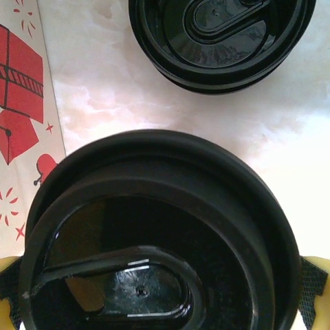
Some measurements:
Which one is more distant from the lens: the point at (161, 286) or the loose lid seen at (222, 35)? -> The loose lid seen at (222, 35).
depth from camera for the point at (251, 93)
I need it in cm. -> 17.2cm.
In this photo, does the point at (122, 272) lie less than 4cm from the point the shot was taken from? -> No.
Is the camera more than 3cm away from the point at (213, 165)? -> Yes.
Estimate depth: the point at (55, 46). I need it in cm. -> 18.9cm.
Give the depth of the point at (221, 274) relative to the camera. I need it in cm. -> 7.7cm.
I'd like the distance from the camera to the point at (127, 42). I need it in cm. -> 18.0cm.
